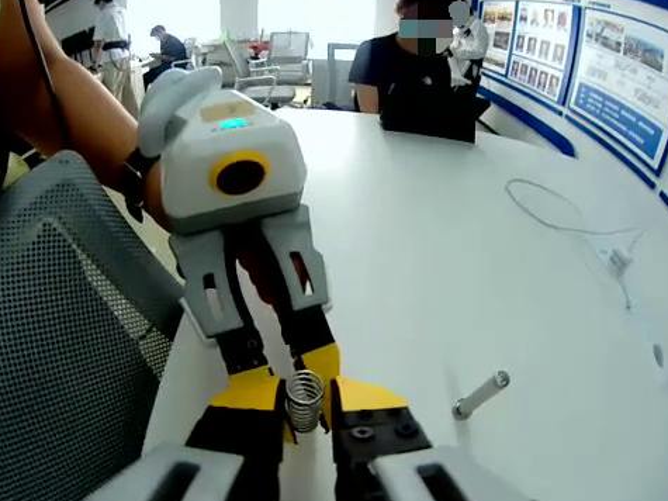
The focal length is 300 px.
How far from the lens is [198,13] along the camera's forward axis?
3.04 m

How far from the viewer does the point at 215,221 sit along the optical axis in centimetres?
14.4

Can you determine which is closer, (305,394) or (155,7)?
(305,394)

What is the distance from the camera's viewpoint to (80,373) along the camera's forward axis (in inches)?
5.28

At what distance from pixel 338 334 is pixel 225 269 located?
116 millimetres

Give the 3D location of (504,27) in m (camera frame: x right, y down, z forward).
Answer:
(2.265, -2.774, 2.488)

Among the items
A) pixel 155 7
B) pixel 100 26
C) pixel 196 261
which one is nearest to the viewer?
pixel 196 261

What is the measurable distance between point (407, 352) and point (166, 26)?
5218 millimetres

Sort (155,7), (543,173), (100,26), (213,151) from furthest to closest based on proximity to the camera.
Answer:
(155,7) → (100,26) → (543,173) → (213,151)

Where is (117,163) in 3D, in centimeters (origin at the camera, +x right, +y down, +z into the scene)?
(-18.8, -7.5, 20.0)

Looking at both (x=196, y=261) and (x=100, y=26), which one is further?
(x=100, y=26)

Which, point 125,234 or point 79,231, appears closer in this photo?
point 79,231

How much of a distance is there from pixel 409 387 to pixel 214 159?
0.20m

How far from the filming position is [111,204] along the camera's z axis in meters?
0.18

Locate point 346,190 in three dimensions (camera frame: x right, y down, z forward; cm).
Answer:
(1.7, -8.0, 38.9)

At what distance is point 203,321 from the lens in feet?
0.45

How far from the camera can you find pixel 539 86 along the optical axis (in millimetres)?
2196

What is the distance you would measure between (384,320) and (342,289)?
0.05 meters

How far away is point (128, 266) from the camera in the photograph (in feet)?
0.62

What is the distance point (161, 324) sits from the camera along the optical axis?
21.9cm

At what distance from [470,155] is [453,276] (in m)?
0.38

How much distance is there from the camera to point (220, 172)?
0.12 metres

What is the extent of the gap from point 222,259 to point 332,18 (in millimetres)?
4575
